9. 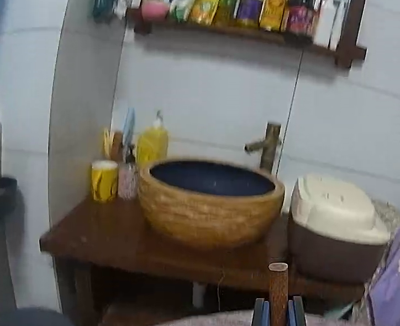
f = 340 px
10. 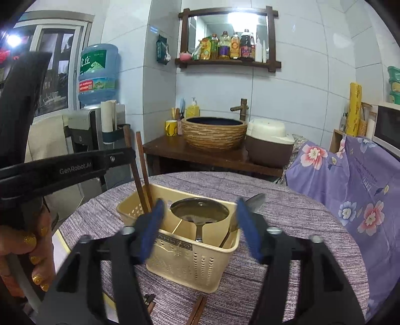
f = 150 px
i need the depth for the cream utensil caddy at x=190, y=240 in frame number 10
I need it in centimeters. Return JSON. {"answer_cm": 12.7}
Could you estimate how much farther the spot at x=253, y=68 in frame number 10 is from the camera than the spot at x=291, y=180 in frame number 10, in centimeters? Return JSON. {"answer_cm": 28.1}
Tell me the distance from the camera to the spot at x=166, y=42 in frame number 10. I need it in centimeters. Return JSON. {"answer_cm": 79.8}
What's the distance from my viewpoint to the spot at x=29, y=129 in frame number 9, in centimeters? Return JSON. {"answer_cm": 75.6}
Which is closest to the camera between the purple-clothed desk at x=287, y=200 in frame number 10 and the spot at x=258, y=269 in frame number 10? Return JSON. {"answer": "spot at x=258, y=269 in frame number 10"}
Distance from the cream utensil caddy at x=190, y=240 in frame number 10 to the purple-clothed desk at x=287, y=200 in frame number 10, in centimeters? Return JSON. {"answer_cm": 39.4}
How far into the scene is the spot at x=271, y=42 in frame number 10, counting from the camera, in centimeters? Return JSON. {"answer_cm": 73.0}
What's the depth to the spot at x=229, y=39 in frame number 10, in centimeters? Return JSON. {"answer_cm": 78.7}
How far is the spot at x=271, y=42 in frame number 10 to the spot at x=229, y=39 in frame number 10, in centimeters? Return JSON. {"answer_cm": 29.4}
